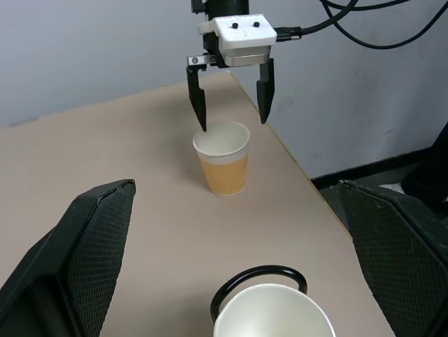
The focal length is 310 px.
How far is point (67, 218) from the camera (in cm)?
7.0
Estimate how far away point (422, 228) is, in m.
0.07
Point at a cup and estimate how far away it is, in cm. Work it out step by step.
Position in the image: (222, 145)
Edge pixels: (221, 122), (221, 194)
Span in the image = 194 − 122 = 72 px
Actual span ≈ 9.6 cm
Depth = focal length × actual span ÷ span in the image = 310 × 9.6 ÷ 72 = 41.3 cm
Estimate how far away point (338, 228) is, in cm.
35.3
